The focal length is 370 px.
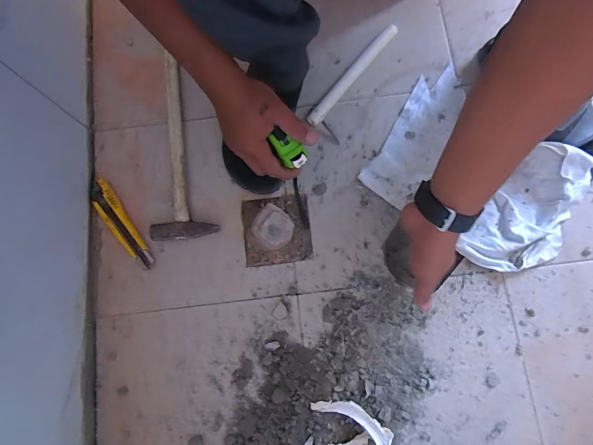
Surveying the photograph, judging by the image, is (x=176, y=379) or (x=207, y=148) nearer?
(x=176, y=379)

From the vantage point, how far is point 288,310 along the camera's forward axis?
1.763 ft

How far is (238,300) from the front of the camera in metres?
0.55

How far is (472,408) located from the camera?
1.657ft

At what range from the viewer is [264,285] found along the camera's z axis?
0.55 metres

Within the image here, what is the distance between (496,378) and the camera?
20.04 inches

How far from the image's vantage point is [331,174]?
1.893 feet

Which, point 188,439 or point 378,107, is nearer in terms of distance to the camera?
point 188,439

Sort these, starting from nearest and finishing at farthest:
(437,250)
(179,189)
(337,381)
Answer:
(437,250) < (337,381) < (179,189)

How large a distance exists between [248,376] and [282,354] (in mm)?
58

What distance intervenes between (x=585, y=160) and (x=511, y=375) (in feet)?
1.05

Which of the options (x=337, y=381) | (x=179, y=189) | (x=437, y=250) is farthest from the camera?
(x=179, y=189)

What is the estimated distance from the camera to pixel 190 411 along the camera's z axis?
51.7 cm

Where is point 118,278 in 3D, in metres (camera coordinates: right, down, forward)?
(-0.276, 0.086, 0.571)

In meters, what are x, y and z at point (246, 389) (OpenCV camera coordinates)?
(-0.070, 0.236, 0.521)

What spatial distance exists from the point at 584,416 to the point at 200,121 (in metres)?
0.70

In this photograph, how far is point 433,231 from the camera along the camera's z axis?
398 mm

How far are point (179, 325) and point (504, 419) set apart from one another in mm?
472

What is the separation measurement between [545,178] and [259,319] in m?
0.47

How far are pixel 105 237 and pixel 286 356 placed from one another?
0.34m

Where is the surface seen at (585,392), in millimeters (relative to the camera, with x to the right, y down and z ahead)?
(394, 231, 503)

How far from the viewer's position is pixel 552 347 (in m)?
0.52
